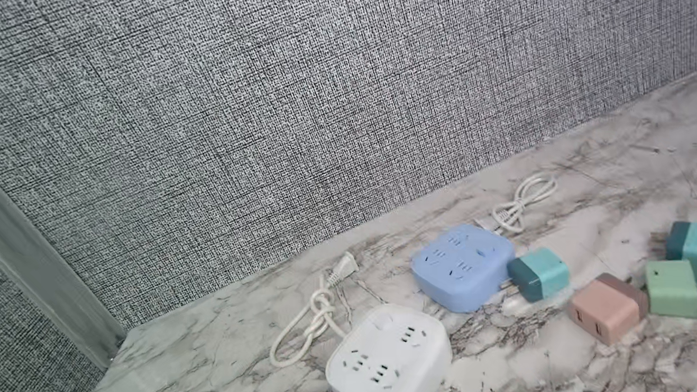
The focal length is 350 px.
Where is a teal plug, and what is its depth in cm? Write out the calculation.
Location: (540, 275)
Endpoints: (516, 285), (563, 262)
Apparent size = √((563 - 516)² + (285 - 262)²) = 52 px
True size ≈ 4.9 cm
Distance = focal length · true size / apparent size = 350 · 4.9 / 52 = 33.0 cm
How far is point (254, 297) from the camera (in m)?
0.526
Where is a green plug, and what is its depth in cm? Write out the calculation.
Location: (681, 282)
Endpoints: (683, 260), (683, 316)
Apparent size = 316 - 260 = 56 px
True size ≈ 4.5 cm
Distance = focal length · true size / apparent size = 350 · 4.5 / 56 = 28.1 cm
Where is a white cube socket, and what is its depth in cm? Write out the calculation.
Location: (388, 365)
Endpoints: (346, 337), (436, 390)
Apparent size = √((436 - 346)² + (390 - 337)²) = 104 px
True size ≈ 9.9 cm
Distance = focal length · true size / apparent size = 350 · 9.9 / 104 = 33.3 cm
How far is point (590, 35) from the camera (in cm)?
63.9
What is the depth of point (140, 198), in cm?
54.6
